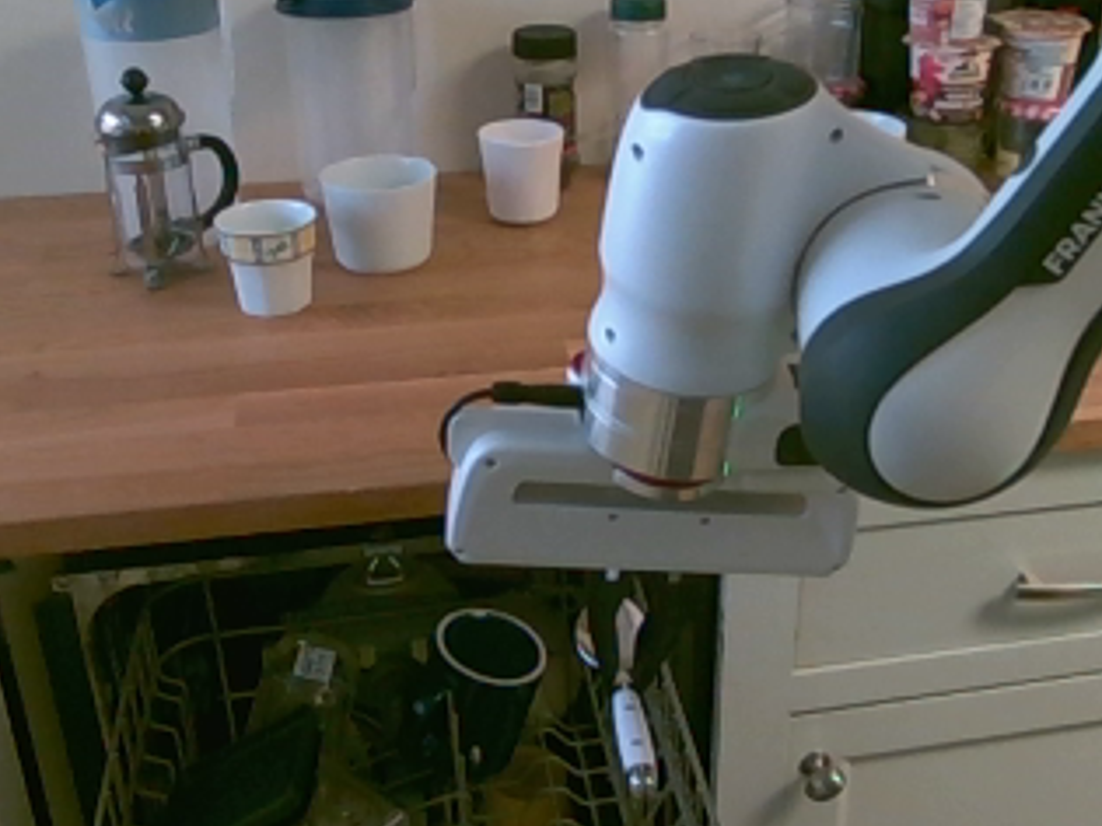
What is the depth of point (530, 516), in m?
0.669
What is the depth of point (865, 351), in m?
0.506
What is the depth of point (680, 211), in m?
0.561
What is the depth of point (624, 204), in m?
0.579
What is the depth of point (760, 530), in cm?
68.2
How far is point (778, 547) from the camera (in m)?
0.689
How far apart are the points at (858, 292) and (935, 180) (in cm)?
8.6
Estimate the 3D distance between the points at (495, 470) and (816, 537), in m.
0.163
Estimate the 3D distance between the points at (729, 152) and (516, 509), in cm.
21.4
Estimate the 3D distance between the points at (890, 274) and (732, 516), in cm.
19.2
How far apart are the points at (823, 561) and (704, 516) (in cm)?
6.8
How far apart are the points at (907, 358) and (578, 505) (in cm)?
21.9
